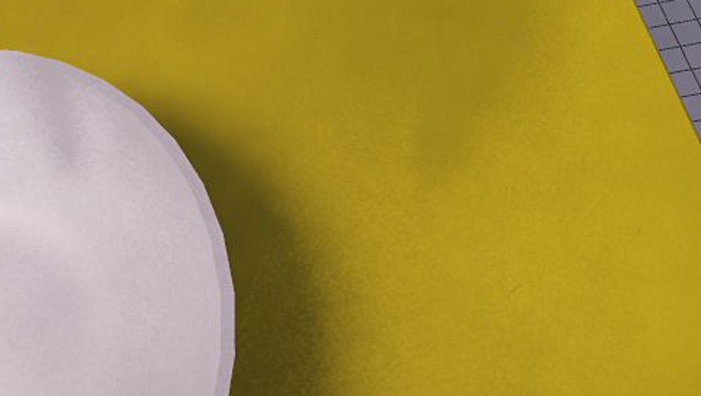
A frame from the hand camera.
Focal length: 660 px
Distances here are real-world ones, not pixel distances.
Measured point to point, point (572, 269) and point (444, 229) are 1.3 in apart.
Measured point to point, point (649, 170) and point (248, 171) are 4.3 in apart.
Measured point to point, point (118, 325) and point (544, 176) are 4.9 in apart.
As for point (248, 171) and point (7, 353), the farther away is point (248, 171).
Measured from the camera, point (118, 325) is 6.7 in away.
